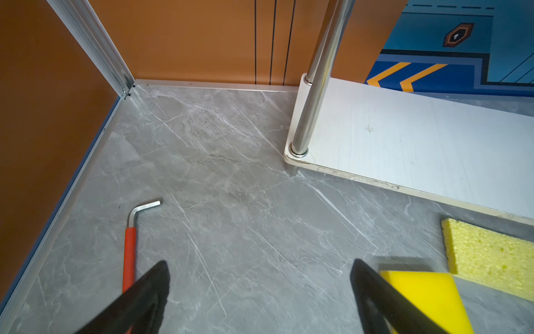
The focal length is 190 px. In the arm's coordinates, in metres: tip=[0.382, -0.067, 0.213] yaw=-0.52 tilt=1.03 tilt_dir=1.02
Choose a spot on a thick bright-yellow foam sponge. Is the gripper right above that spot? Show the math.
Thick bright-yellow foam sponge: at (433, 294)
Spot straight below the gripper: (255, 282)
Gap right in the picture: about 0.230 m
Gap up in the picture: about -0.015 m
Picture right, in the arm's axes = (cos(yaw), sin(yaw)) = (cos(-0.52), sin(-0.52)) = (0.868, -0.497)
Picture up, in the arm's axes = (-sin(yaw), cos(yaw)) = (0.497, 0.868)
Move = gap right * picture right + gap up * picture up = 0.230 * (0.868, -0.497) + (-0.015) * (0.497, 0.868) = (0.192, -0.127) m
Goal = tip + move = (0.382, -0.067) + (0.192, -0.127) = (0.574, -0.194) m
Length of the move = sqrt(0.192^2 + (-0.127)^2) = 0.230 m
Lined up (within 0.02 m)? 0.230 >= 0.02, so no
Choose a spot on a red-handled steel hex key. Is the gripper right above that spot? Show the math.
Red-handled steel hex key: at (130, 246)
Spot straight below the gripper: (255, 282)
Gap right in the picture: about -0.182 m
Gap up in the picture: about 0.042 m
Picture right, in the arm's axes = (cos(yaw), sin(yaw)) = (cos(-0.52), sin(-0.52)) = (0.868, -0.497)
Picture up, in the arm's axes = (-sin(yaw), cos(yaw)) = (0.497, 0.868)
Move = gap right * picture right + gap up * picture up = -0.182 * (0.868, -0.497) + 0.042 * (0.497, 0.868) = (-0.137, 0.127) m
Goal = tip + move = (0.382, -0.067) + (-0.137, 0.127) = (0.245, 0.060) m
Length of the move = sqrt((-0.137)^2 + 0.127^2) = 0.187 m
Lined up (within 0.02 m)? 0.187 >= 0.02, so no
